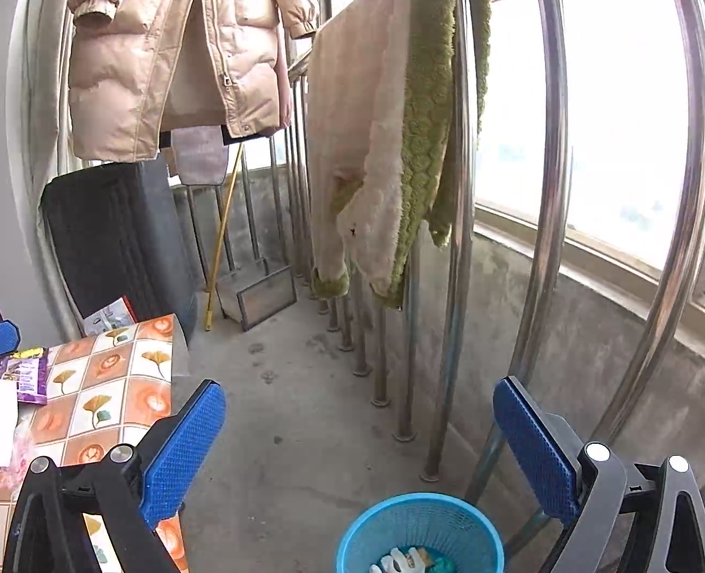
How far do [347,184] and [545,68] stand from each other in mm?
451

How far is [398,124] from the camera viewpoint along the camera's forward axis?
0.419 metres

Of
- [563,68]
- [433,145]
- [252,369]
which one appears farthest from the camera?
[252,369]

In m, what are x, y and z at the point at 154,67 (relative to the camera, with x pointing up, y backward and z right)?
(0.448, -0.482, -0.404)

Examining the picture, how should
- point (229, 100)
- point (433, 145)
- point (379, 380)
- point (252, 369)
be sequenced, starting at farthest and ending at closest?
point (252, 369)
point (379, 380)
point (229, 100)
point (433, 145)

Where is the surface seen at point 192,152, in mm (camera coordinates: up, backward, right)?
(598, -1277, -713)

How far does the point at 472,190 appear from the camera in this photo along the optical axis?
41.7 centimetres

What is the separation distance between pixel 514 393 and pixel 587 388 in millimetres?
474

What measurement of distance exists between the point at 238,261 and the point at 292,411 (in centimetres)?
105.1

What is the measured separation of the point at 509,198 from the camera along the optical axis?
0.553 metres

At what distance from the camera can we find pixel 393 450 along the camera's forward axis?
76.4 centimetres

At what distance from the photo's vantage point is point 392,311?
80.9 centimetres

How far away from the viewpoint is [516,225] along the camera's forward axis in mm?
524

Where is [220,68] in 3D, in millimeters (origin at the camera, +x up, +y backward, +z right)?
(476, -573, -290)

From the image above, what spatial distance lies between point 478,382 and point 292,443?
0.494m

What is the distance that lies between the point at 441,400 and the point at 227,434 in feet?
1.980

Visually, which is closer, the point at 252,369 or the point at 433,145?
the point at 433,145

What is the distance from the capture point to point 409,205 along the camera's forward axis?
19.70 inches

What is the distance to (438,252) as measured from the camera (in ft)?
2.064

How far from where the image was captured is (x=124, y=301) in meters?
0.981

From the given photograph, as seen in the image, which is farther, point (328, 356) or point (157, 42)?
point (328, 356)

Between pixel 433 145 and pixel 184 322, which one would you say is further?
pixel 184 322

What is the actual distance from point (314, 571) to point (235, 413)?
53.0 cm
